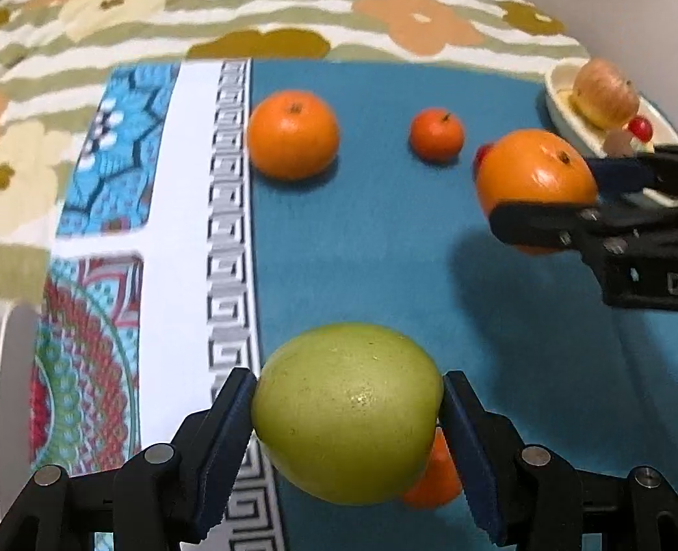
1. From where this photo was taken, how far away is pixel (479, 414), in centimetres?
That's 8.8 cm.
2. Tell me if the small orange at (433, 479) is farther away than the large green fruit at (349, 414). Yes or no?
yes
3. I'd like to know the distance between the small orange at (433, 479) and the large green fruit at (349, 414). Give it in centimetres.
Roughly 8.4 cm.
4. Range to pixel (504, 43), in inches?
Looks like 29.2 in.
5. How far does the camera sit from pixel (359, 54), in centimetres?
I'd estimate 63.2 cm.
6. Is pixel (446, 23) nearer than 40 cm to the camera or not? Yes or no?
no
